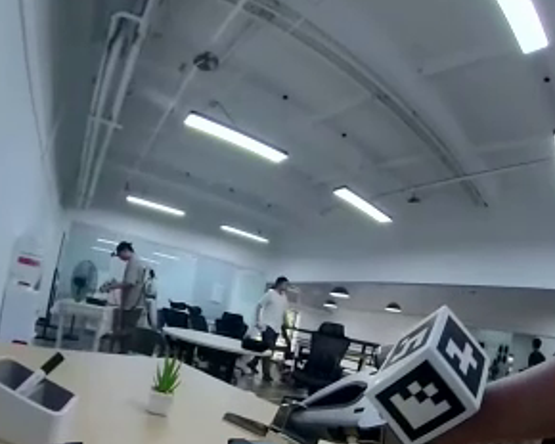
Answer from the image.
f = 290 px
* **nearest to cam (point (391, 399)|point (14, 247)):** Point (391, 399).
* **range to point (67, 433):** 0.25 m.
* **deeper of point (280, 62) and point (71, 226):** Point (71, 226).
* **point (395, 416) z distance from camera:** 0.21 m.
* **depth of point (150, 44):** 2.98 m.
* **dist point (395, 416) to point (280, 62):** 3.68 m.
